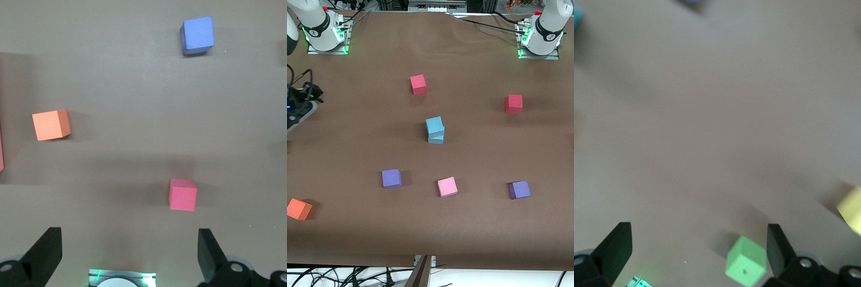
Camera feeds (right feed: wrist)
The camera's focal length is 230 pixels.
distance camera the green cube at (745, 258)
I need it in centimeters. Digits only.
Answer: 44.4
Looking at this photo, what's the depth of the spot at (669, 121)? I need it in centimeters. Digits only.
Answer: 46.1
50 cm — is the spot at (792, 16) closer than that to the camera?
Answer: Yes.
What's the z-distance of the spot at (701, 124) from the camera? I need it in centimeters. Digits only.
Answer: 45.2
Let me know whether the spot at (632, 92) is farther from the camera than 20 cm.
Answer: Yes.
